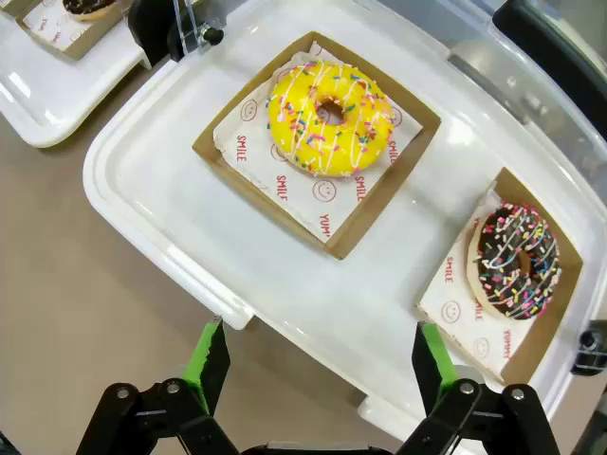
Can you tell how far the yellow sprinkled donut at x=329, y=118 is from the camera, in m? 0.253 m
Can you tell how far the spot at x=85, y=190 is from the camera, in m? 0.214 m
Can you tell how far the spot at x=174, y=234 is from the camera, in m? 0.237 m
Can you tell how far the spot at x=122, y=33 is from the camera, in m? 0.256 m
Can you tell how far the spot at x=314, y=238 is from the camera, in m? 0.246 m
